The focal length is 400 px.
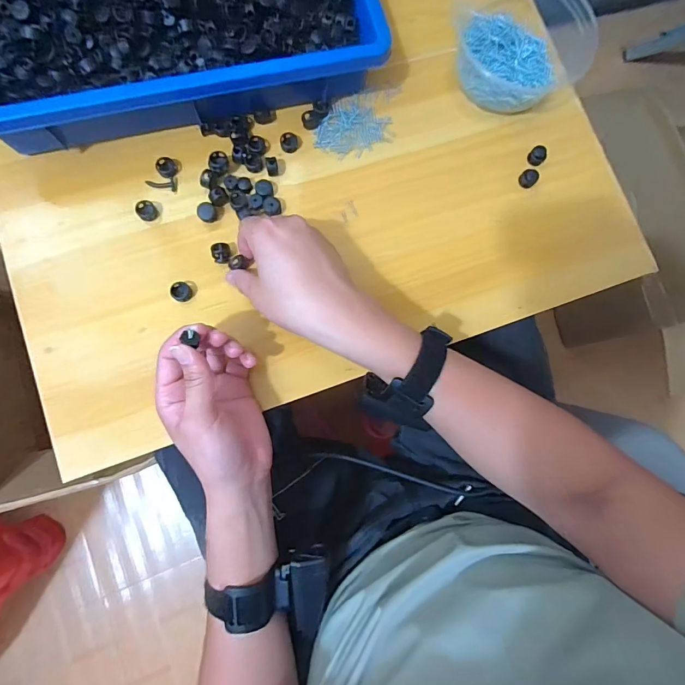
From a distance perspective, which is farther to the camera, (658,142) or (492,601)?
(658,142)

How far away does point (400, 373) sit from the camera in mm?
294

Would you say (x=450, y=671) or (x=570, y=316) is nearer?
(x=450, y=671)

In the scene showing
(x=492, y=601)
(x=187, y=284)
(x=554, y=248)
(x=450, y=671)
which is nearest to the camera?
(x=450, y=671)

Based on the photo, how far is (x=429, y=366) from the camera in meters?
0.293

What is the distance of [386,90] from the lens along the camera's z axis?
41.8 centimetres

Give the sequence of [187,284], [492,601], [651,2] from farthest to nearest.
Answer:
[651,2]
[187,284]
[492,601]

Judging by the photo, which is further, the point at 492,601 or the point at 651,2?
the point at 651,2

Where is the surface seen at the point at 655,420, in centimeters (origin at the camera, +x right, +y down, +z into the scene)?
(57.7, 14.3, 73.7)

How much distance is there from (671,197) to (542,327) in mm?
369

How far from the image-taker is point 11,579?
2.192ft

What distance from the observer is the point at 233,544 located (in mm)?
307

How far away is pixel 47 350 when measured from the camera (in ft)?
1.154

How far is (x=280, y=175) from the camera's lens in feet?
1.300

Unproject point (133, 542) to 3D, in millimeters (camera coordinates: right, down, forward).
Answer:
(-415, 396, 794)

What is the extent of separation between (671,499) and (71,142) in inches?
22.06

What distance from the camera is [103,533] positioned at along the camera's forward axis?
0.790 m

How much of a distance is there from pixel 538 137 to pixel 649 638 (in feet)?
1.415

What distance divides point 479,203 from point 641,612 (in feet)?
1.156

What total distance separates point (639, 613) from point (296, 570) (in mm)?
227

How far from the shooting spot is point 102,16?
1.177 feet

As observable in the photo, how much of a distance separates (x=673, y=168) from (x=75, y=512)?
1208 millimetres

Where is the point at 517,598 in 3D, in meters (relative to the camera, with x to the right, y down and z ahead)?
(0.128, 0.187, 0.293)
